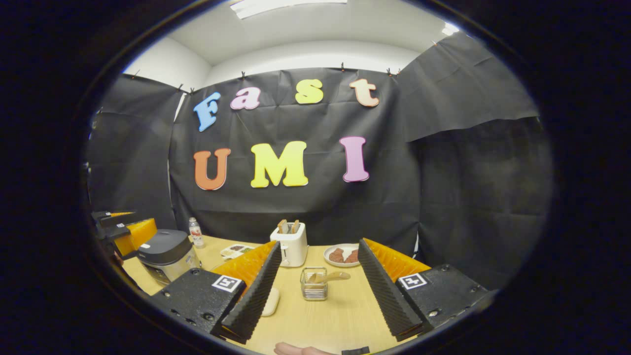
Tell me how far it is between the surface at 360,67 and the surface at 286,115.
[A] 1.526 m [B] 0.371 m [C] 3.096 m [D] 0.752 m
D
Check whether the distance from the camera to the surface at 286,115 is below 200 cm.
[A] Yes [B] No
A
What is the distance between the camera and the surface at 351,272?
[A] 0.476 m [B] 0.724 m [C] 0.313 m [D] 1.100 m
A
